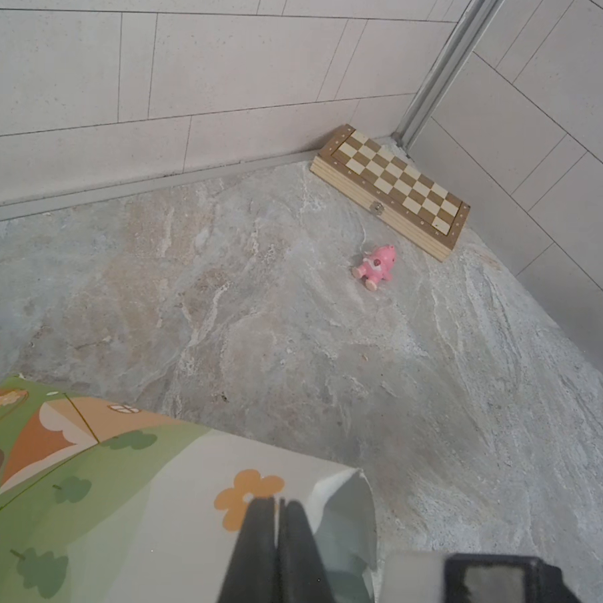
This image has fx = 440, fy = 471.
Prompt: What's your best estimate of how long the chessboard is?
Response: It measures roughly 9.6 in.

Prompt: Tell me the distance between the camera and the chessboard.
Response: The depth is 27.5 in.

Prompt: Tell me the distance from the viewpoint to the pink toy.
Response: It's roughly 23.2 in from the lens.

